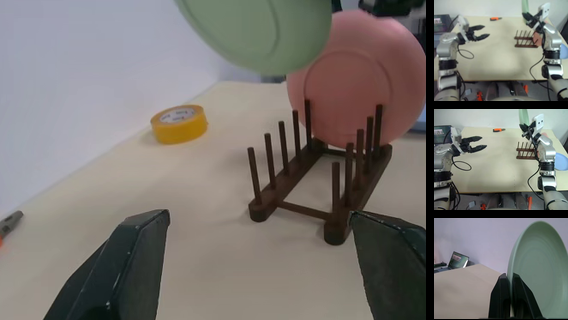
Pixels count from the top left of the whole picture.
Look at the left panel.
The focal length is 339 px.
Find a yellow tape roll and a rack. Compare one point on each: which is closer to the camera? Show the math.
Yellow tape roll: at (178, 124), depth ≈ 60.6 cm
Rack: at (319, 178), depth ≈ 45.5 cm
Depths: 45.5 < 60.6
Closer to the camera: rack
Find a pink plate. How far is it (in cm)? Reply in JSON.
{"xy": [371, 80], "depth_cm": 38.9}
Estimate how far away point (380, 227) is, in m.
0.087
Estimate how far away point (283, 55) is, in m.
0.306
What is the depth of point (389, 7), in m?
0.246
